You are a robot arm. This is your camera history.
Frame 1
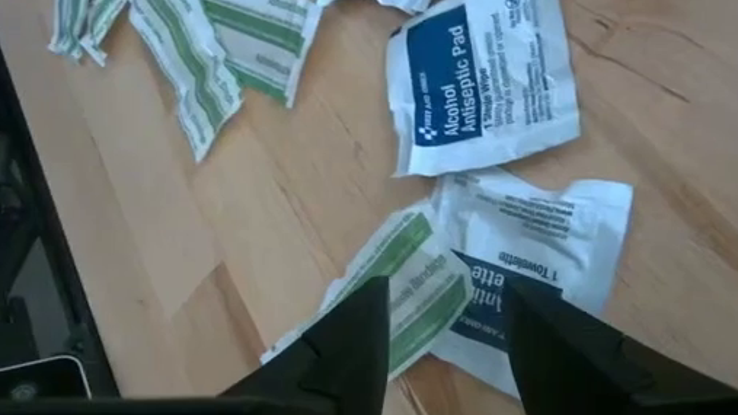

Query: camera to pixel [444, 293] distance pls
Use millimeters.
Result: 127 millimeters
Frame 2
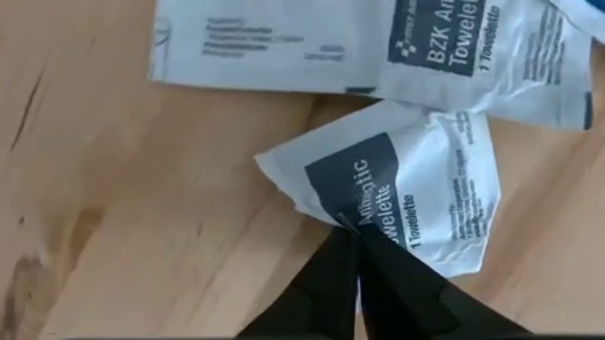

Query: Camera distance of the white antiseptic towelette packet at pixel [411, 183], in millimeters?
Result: 87 millimeters
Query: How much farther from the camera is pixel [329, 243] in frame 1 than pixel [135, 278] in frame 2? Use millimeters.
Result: 57 millimeters
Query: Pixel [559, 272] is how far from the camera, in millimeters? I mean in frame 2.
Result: 94 millimeters
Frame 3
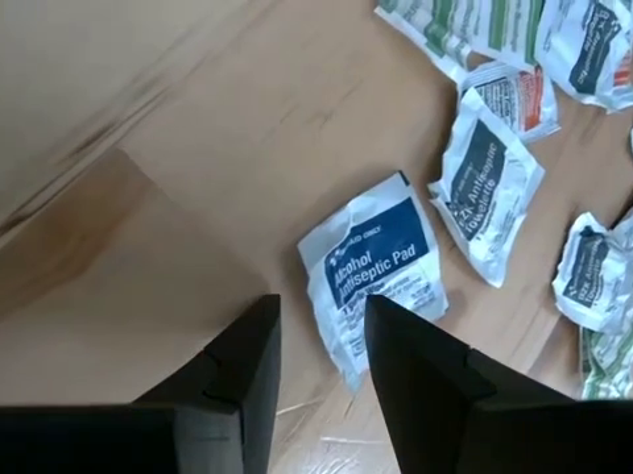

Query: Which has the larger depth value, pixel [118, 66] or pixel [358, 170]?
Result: pixel [358, 170]
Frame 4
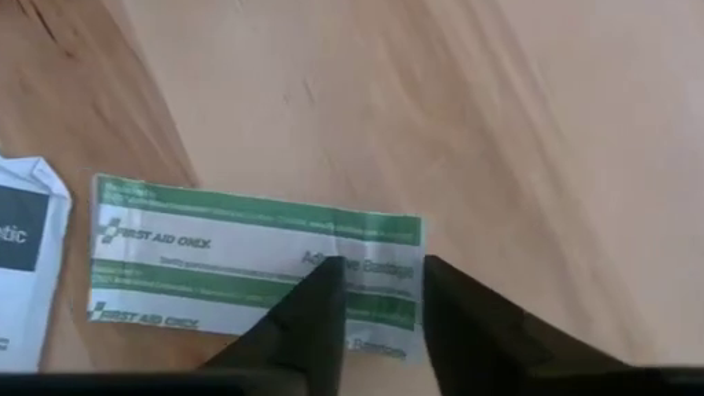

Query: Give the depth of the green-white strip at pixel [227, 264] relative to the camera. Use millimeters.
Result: 86 millimeters
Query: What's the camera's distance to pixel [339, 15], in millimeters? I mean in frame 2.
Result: 82 millimeters
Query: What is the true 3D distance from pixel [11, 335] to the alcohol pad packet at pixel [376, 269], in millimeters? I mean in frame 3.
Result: 89 millimeters
